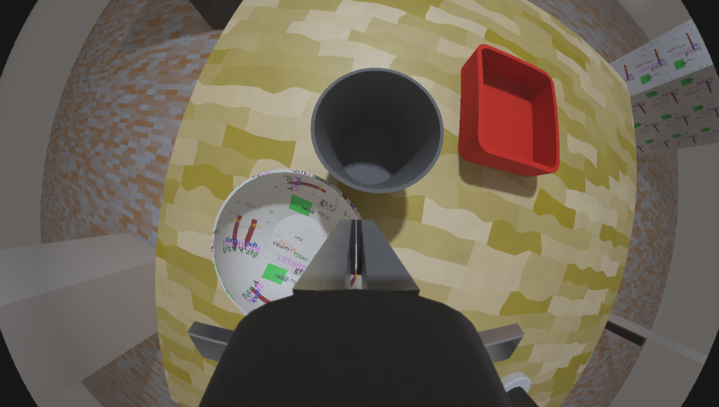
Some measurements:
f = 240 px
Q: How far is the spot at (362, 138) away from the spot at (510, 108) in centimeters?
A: 21.7 cm
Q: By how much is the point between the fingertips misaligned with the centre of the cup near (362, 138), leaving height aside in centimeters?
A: 7.3 cm
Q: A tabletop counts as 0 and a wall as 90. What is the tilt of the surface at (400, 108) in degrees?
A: 84 deg
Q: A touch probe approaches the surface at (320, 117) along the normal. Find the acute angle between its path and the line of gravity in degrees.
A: 84 deg
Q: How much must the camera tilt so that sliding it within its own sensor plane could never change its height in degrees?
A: 0 deg
